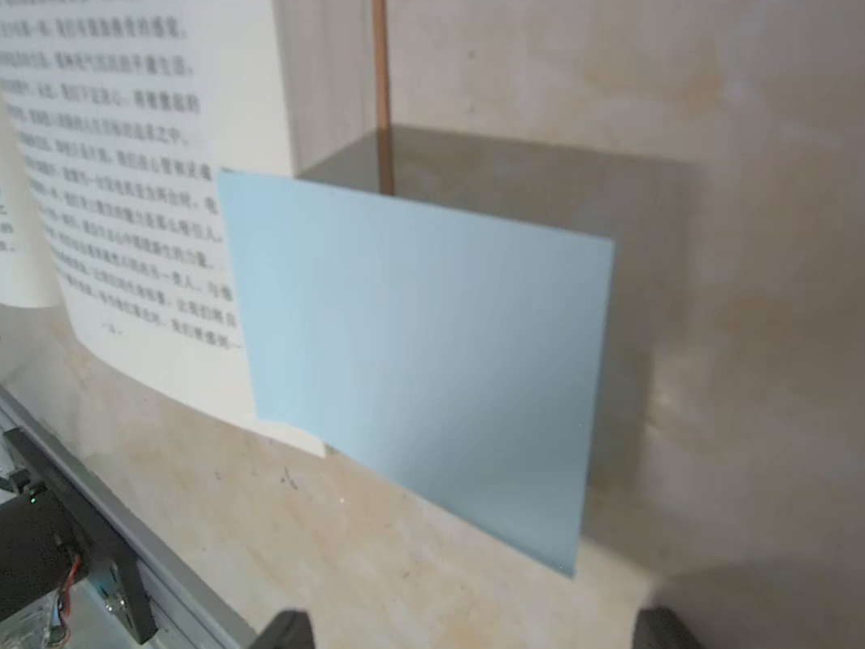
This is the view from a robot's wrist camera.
Q1. What does the arm have to do, in the gripper's frame, to bring its fingertips to the blue sticky note, in millimeters? Use signs: + is right and down and forward.
A1. [-13, -41, +9]

